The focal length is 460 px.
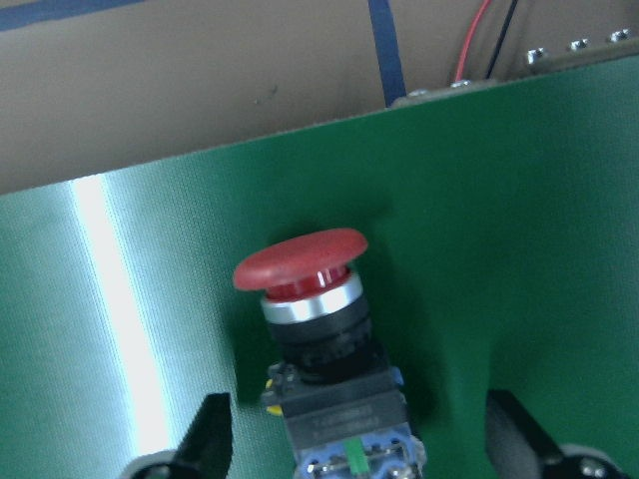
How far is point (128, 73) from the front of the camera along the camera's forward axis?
0.712 ft

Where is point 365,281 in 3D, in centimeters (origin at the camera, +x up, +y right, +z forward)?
(-1.4, 1.5, 15.5)

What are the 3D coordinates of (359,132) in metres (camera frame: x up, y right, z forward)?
(0.035, 0.012, 0.150)

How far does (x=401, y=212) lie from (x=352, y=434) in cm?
7.0

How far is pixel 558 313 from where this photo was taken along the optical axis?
0.154 m

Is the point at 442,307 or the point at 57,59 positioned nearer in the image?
the point at 442,307

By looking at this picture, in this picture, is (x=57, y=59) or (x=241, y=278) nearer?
(x=241, y=278)

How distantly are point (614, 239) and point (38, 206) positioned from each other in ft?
0.623

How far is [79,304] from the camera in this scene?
15.6 cm

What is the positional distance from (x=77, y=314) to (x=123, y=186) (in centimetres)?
4.7

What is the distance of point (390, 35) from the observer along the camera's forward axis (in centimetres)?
21.5

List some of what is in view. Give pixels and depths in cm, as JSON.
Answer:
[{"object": "red-capped button", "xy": [305, 262], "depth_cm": 12.8}]

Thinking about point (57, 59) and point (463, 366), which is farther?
point (57, 59)

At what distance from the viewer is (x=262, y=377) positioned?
0.514 ft

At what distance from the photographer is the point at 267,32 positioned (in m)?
0.215

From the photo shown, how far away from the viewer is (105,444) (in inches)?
6.25

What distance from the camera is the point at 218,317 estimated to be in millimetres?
156
